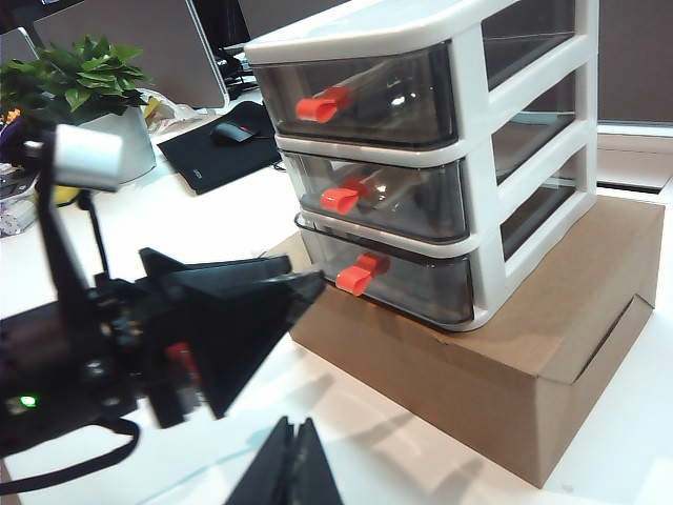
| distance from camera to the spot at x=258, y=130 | 935 mm. |
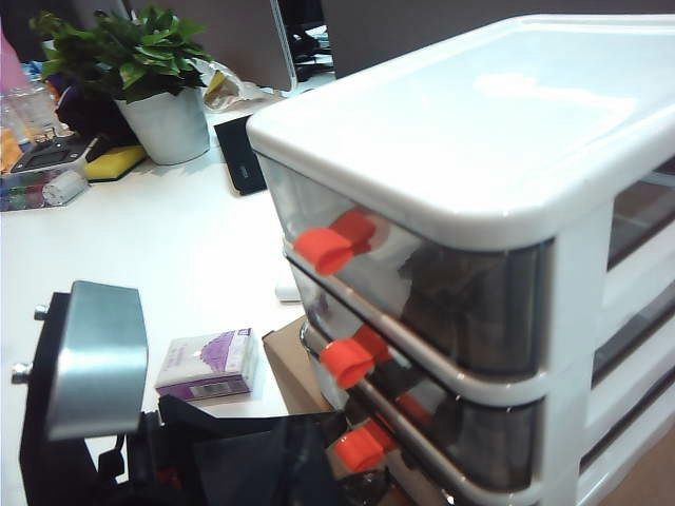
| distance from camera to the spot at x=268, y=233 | 631 mm. |
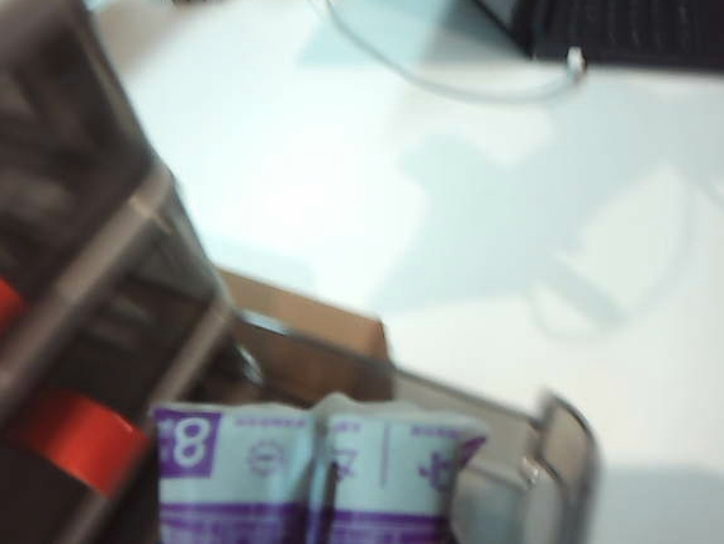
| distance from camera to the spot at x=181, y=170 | 457 mm. |
